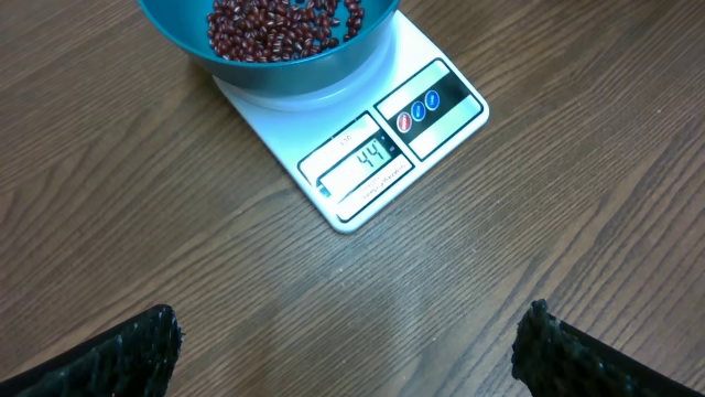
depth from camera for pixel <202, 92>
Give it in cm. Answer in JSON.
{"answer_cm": 29.6}
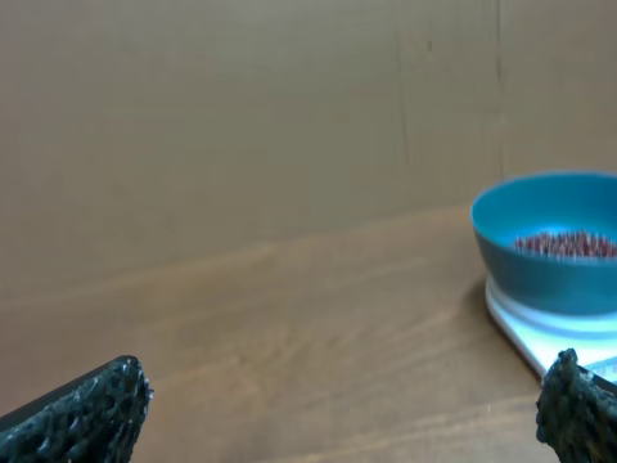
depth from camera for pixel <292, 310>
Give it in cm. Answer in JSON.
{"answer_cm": 46.6}
